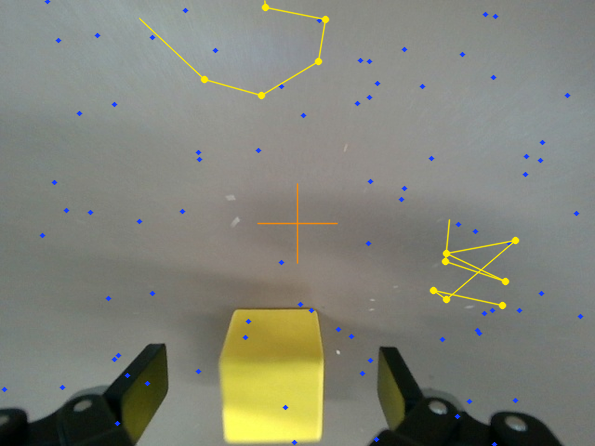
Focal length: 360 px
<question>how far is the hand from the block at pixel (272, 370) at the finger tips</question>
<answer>0.3 inches</answer>
